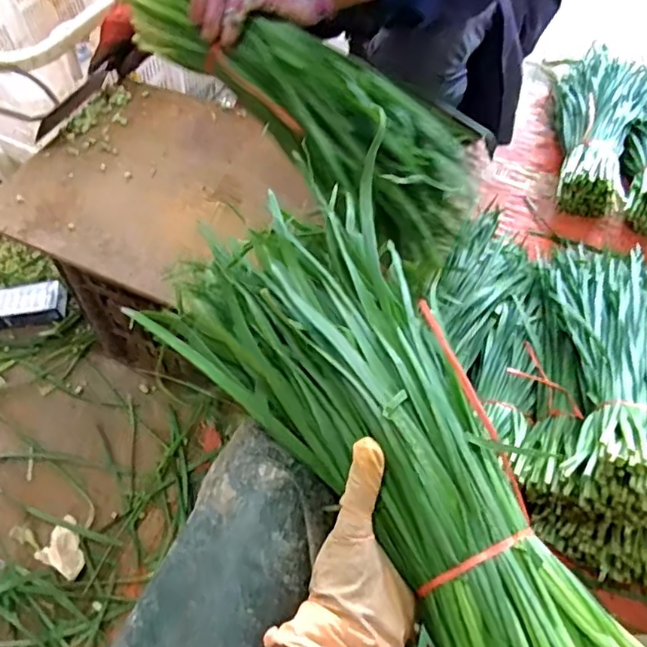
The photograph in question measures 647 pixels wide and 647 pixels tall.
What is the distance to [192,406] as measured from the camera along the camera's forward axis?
87.9 cm

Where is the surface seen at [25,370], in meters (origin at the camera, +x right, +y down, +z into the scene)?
(-0.480, 0.075, 0.918)

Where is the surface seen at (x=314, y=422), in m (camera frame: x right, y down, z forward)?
(-0.007, 0.069, 0.406)

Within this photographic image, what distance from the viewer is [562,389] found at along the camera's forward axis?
0.80 metres

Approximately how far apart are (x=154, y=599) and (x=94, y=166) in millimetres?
592

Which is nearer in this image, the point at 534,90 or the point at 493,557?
the point at 493,557

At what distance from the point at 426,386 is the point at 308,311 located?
9.6 centimetres

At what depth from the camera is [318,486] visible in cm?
40.7

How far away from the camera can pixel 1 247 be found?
104.5cm

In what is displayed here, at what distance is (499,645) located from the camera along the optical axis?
0.33 meters

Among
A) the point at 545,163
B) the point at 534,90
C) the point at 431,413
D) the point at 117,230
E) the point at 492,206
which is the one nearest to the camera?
the point at 431,413

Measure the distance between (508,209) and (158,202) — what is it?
2.244 feet

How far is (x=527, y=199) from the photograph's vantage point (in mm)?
1138

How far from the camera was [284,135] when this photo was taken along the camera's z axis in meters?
0.61

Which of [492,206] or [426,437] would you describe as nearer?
[426,437]

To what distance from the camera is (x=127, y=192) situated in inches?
28.99

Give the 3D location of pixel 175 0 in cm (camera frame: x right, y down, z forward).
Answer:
(-16.2, -35.2, 61.1)

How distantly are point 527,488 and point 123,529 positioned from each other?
1.755ft

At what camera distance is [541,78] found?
53.50 inches

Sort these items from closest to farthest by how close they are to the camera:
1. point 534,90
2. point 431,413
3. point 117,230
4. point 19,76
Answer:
1. point 431,413
2. point 117,230
3. point 19,76
4. point 534,90

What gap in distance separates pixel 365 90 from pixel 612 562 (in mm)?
641

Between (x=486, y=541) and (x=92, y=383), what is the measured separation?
2.368 feet

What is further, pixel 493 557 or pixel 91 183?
pixel 91 183
